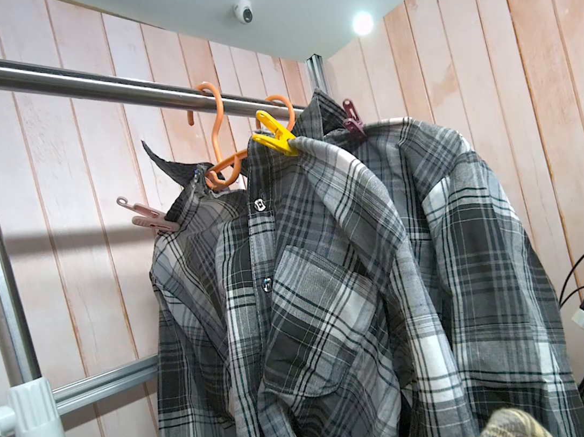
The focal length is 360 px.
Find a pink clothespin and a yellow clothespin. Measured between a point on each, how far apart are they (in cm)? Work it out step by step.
Pink clothespin: at (354, 124), depth: about 39.9 cm
Yellow clothespin: at (275, 142), depth: about 32.2 cm
Difference in the image plane: about 8.6 cm
Depth difference = 39.9 - 32.2 = 7.7 cm
Straight-line distance = sqrt(difference in the image plane^2 + depth difference^2) = sqrt(8.6^2 + 7.7^2) = 11.5 cm
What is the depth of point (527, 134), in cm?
67.0
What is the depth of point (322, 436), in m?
0.339
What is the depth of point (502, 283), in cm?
34.7
